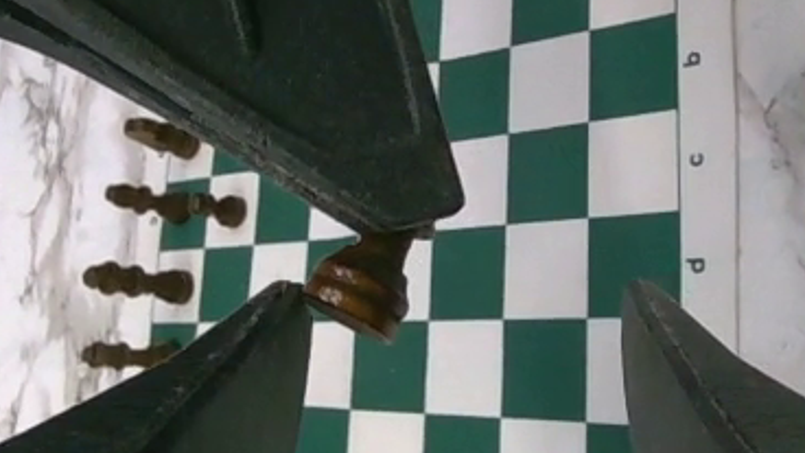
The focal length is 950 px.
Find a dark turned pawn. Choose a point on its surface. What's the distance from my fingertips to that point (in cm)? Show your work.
Where the fingertips would meet: at (463, 306), depth ≈ 14.9 cm
Dark turned pawn: at (117, 279), depth ≈ 44.3 cm
Ahead = object depth − fingertip depth = 44.3 − 14.9 = 29.4 cm
Right of the fingertips ≈ -17.7 cm
Down from the fingertips ≈ 2.5 cm
Distance = √(ahead² + right² + down²) = √(29.4² + (-17.7)² + 2.5²) = 34.4 cm
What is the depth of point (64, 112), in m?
0.58
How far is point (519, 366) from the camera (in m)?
0.36
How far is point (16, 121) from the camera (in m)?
0.62
